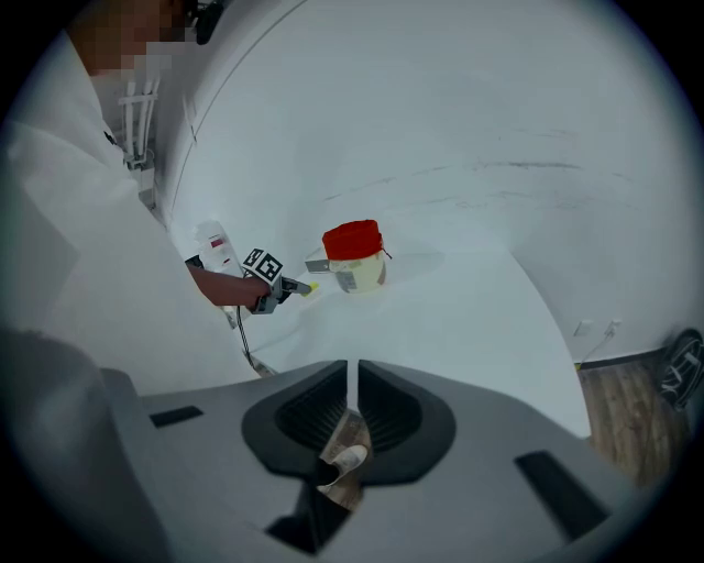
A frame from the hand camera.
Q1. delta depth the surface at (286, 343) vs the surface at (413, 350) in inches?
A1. ~4.1 inches.

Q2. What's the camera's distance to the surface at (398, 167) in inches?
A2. ~20.5 inches.

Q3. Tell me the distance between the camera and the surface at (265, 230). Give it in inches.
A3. ~39.5 inches.

